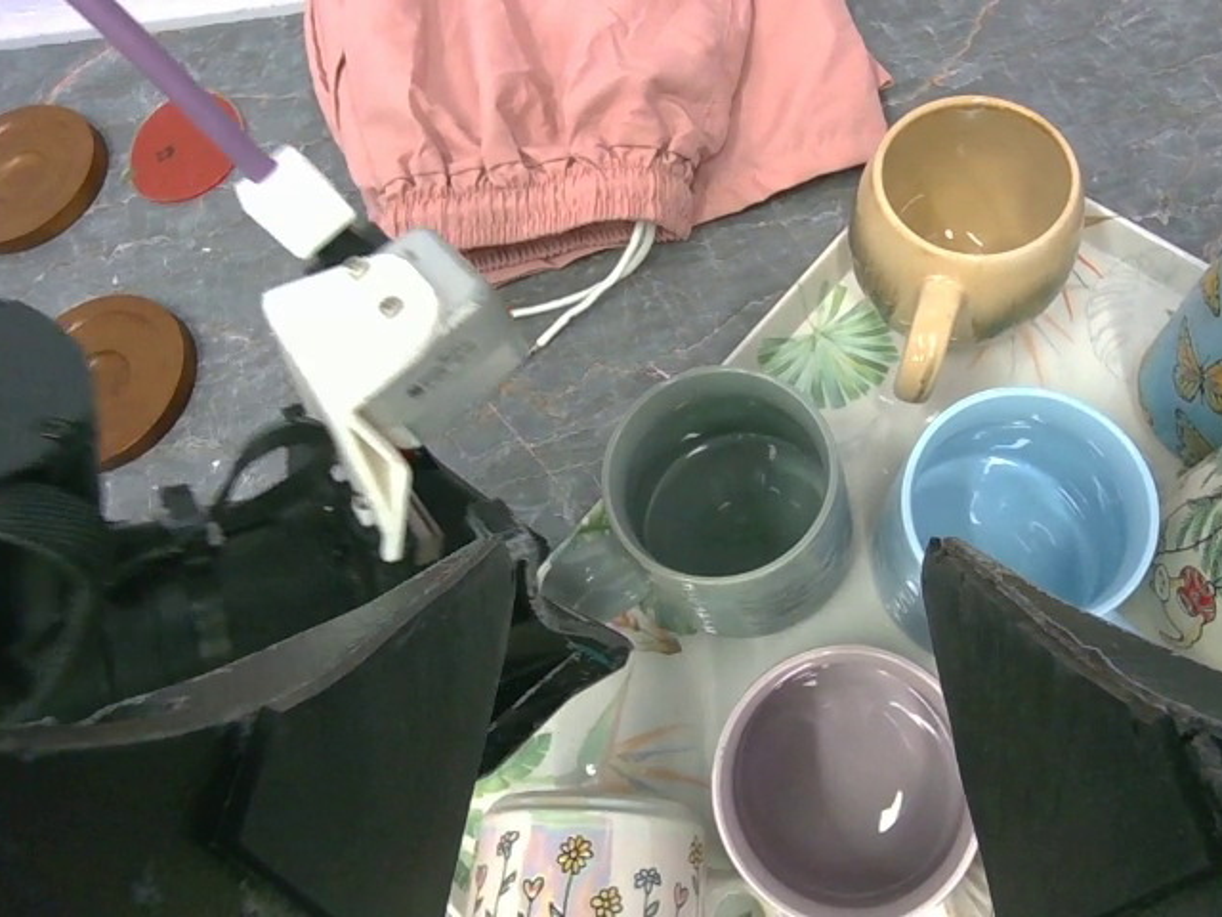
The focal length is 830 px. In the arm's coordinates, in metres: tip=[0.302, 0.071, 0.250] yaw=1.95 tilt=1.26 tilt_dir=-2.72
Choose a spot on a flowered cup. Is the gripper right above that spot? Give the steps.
Flowered cup: at (583, 854)
Going straight down, the gripper lands at: (773, 662)
Error right in the image ≈ -0.064 m
Error up in the image ≈ -0.062 m
Image right, in the arm's axes = (cos(yaw), sin(yaw)) = (cos(1.95), sin(1.95)) = (-0.370, 0.929)
Image up, in the arm's axes = (-sin(yaw), cos(yaw)) = (-0.929, -0.370)
Move = error right × image right + error up × image up = -0.064 × (-0.370, 0.929) + (-0.062) × (-0.929, -0.370) = (0.081, -0.037) m
Goal = tip + move = (0.302, 0.071) + (0.081, -0.037) = (0.383, 0.034) m
Length of the move = √(0.081² + (-0.037)²) = 0.089 m
Lined up (within 0.02 m)? 0.089 ≥ 0.02, so no
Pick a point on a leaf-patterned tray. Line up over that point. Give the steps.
Leaf-patterned tray: at (634, 734)
Going straight down, the gripper lands at: (773, 662)
Error right in the image ≈ -0.068 m
Error up in the image ≈ -0.019 m
Image right, in the arm's axes = (cos(yaw), sin(yaw)) = (cos(1.95), sin(1.95)) = (-0.370, 0.929)
Image up, in the arm's axes = (-sin(yaw), cos(yaw)) = (-0.929, -0.370)
Move = error right × image right + error up × image up = -0.068 × (-0.370, 0.929) + (-0.019) × (-0.929, -0.370) = (0.043, -0.056) m
Goal = tip + move = (0.302, 0.071) + (0.043, -0.056) = (0.345, 0.015) m
Length of the move = √(0.043² + (-0.056)²) = 0.071 m
Lined up before the move (within 0.02 m)? 0.071 ≥ 0.02, so no
